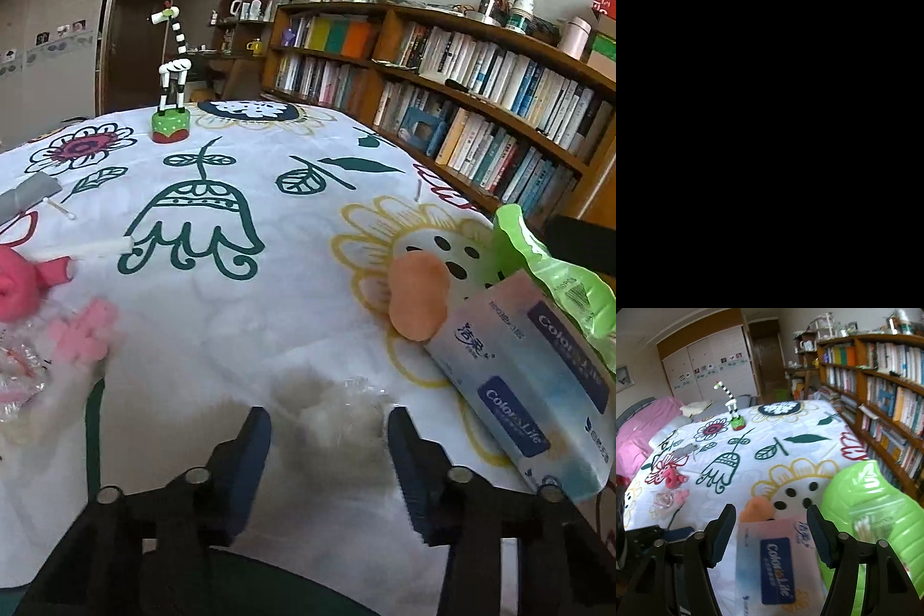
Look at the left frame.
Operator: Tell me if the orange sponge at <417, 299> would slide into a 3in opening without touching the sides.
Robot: yep
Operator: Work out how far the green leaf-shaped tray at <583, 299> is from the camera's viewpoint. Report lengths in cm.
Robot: 21.9cm
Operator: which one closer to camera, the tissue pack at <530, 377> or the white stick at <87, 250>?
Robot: the tissue pack
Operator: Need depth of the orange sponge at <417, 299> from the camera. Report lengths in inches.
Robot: 6.5in
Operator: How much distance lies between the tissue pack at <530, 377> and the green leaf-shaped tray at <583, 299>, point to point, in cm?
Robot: 17.0cm
